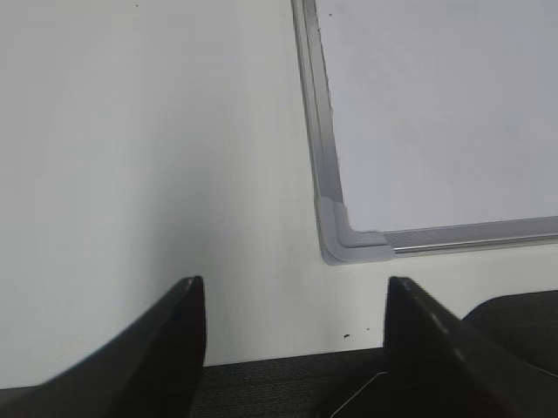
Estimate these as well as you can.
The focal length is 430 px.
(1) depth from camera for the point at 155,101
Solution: Looks like 35.5 cm.
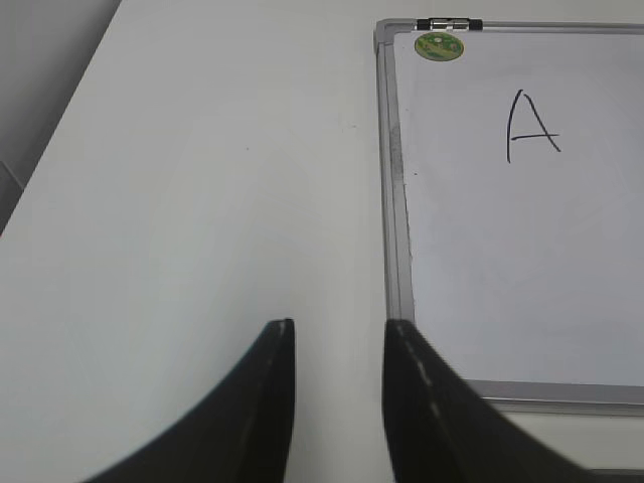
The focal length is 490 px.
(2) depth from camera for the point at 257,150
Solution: Looks like 48.7 cm.
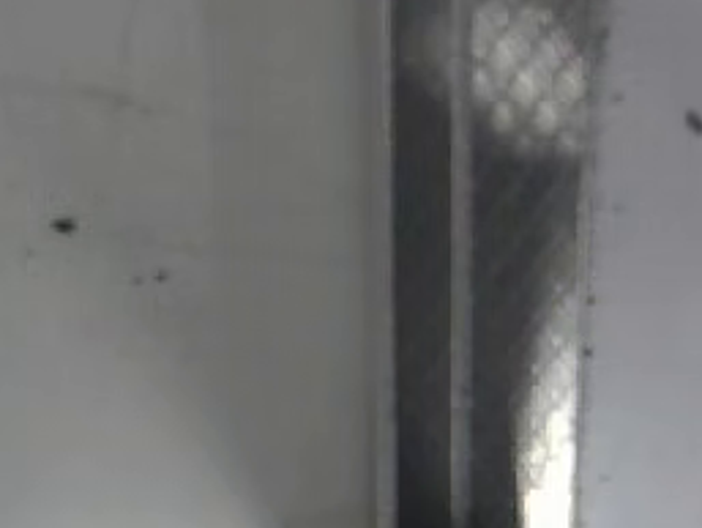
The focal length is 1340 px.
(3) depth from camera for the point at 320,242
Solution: Looks like 11.0 cm.
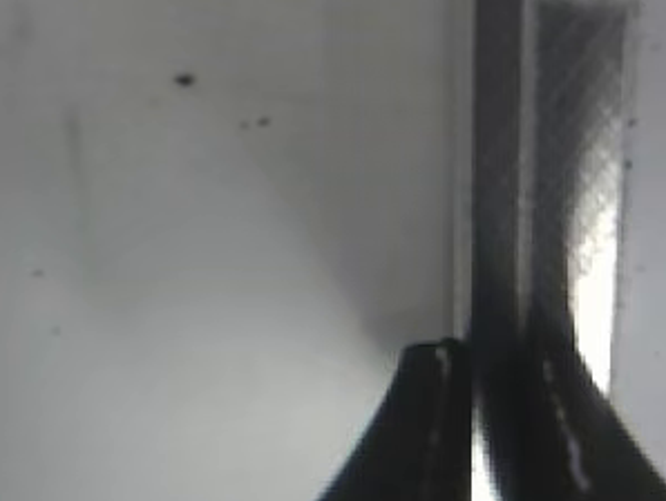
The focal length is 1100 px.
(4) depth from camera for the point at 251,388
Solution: Looks like 13.1 cm.
